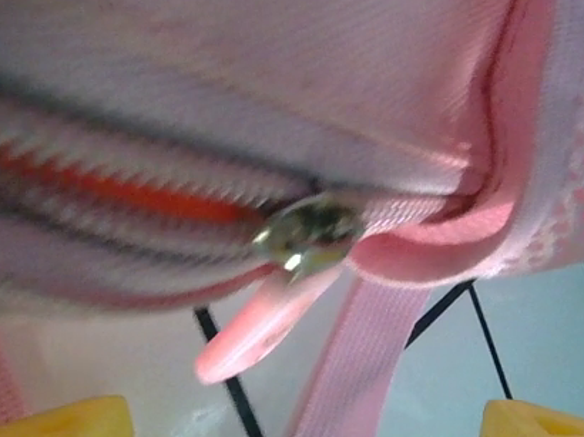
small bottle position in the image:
not in view
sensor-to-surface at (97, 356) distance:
10 centimetres
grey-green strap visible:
no
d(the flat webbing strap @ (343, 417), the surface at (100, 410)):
7 centimetres
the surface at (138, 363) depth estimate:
11 centimetres
